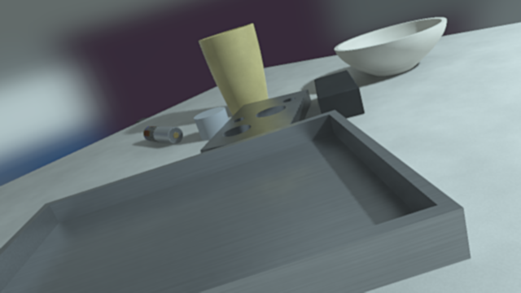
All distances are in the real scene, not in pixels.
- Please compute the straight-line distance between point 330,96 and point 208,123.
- 13 centimeters
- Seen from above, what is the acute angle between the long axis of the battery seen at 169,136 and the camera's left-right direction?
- 47°
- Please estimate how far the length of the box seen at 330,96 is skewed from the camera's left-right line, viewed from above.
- 84°
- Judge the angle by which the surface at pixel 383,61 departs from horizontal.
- 48°
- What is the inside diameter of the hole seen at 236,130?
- 3 centimeters
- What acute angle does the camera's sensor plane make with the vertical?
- 18°
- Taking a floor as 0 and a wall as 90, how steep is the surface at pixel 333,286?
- 90°
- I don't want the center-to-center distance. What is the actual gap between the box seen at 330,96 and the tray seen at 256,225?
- 4 centimeters
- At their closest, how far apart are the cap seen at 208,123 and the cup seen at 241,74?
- 3 centimeters
